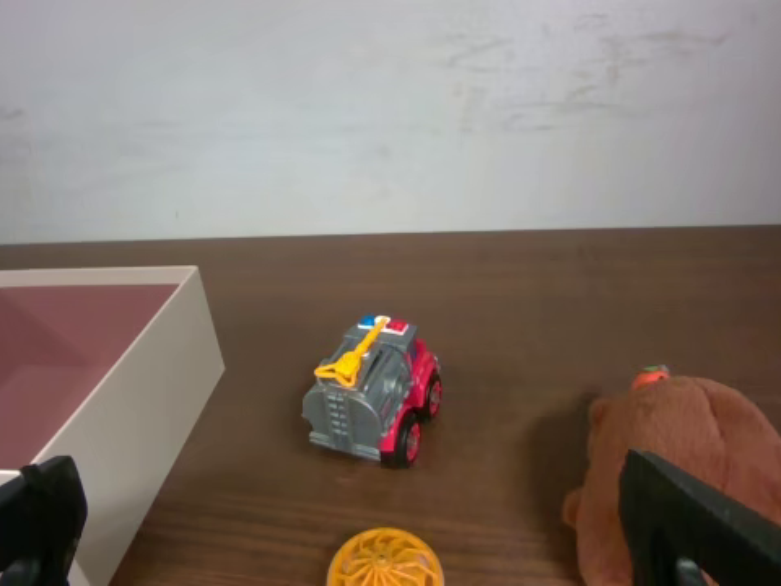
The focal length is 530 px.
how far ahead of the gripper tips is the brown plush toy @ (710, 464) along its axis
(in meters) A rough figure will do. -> 0.09 m
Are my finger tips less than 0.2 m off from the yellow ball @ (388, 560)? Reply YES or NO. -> YES
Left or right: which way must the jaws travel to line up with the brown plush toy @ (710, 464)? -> right
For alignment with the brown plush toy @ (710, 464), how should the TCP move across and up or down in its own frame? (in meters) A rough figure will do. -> 0.14 m to the right, then 0.07 m down
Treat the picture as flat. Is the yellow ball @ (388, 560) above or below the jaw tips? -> below
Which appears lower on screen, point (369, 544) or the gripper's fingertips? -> point (369, 544)
